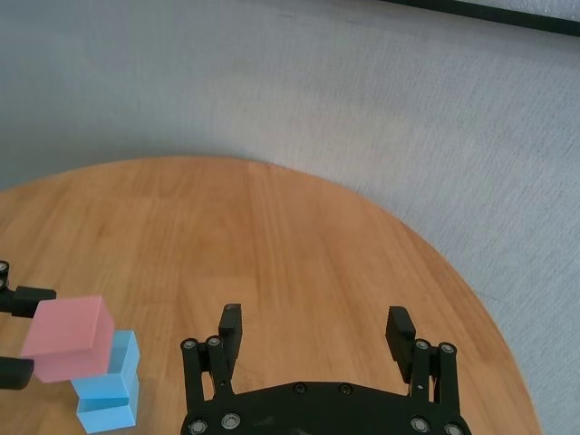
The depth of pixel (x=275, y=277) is 37 centimetres.
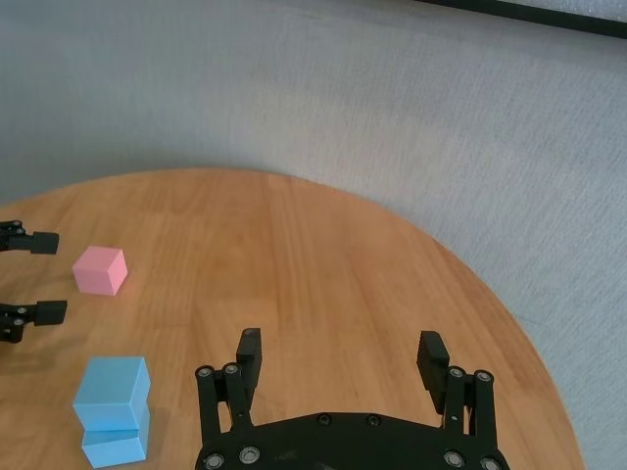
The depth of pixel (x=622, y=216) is 43 centimetres.
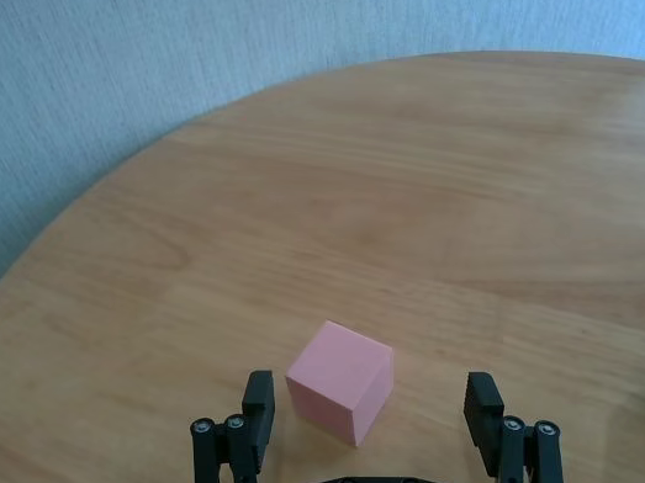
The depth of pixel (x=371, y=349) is 18 centimetres.
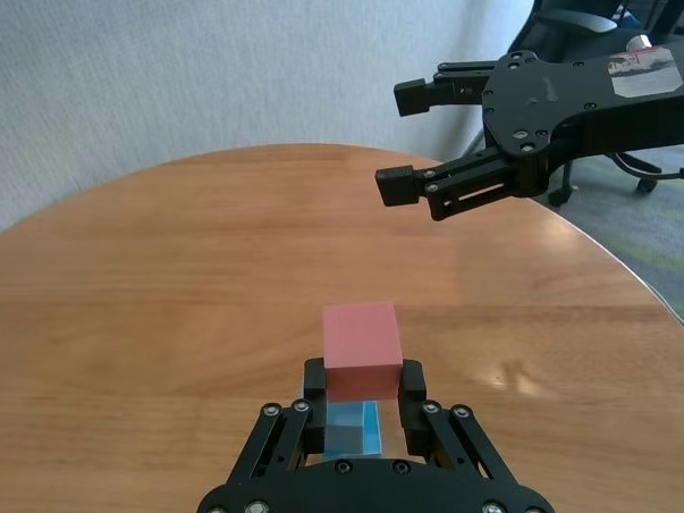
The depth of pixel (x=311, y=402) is 16 centimetres.
